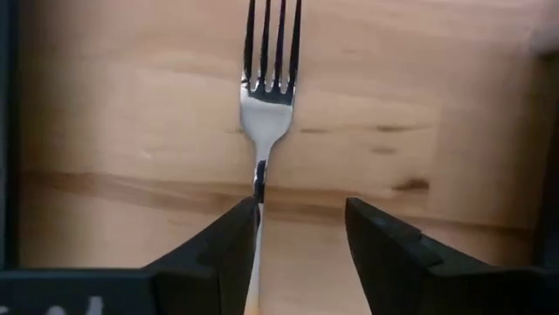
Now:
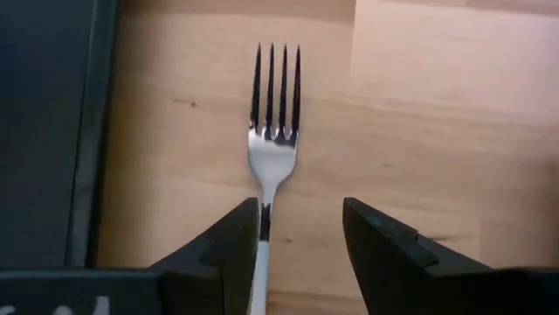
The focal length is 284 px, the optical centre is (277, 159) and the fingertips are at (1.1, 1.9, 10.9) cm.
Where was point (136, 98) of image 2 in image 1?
out of view
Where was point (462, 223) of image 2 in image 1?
[421, 114]
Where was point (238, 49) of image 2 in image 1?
out of view
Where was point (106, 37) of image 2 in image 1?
out of view
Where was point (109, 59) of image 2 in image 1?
out of view
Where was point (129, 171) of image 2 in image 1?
[48, 60]
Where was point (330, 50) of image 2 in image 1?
out of view
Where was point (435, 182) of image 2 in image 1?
[395, 69]
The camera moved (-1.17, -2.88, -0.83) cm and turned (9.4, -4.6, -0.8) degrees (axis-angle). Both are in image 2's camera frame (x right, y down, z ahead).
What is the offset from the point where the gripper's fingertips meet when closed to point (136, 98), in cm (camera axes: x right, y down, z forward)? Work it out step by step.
Same point in image 1: out of view, so can't triangulate
Depth by eye ≈ 13.8 cm
Right of the camera = (x - centre x) × depth / focal length = (136 - 277) × 13.8 / 284 = -6.9 cm
Down from the camera = (y - centre y) × depth / focal length = (98 - 159) × 13.8 / 284 = -3.0 cm
Offset = (right, down, depth) - fingertips = (-6.9, -3.0, 13.8) - (1.1, 1.9, 10.9) = (-8.0, -4.9, 2.9) cm
Would the fingertips close on that exact spot? no
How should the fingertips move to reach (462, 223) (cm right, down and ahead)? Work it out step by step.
Same point in image 1: (421, 114)
Lens distortion: small
With the camera's turn undone = (421, 114) rotated by (-9.4, 4.6, 0.8) degrees = (449, 162)
Shift in y = 162 - 223 = -61 px
Pixels from centre = 162 - 159 = 3 px
Depth = (focal length × move down - pixels from centre × move ahead) / shift = (284 × (-2.88) - 3 × (-0.83)) / (-61) = (-817.92 - (-2.49)) / (-61) = -815.43 / (-61) = 13.4 cm
Right of the camera = (x - centre x) × depth / focal length = (462 - 277) × 13.4 / 284 = 8.7 cm
Down from the camera = (y - centre y) × depth / focal length = (223 - 159) × 13.4 / 284 = 3.0 cm
Offset = (right, down, depth) - fingertips = (8.7, 3.0, 13.4) - (1.1, 1.9, 10.9) = (7.6, 1.1, 2.5) cm
Would the fingertips close on that exact spot? no
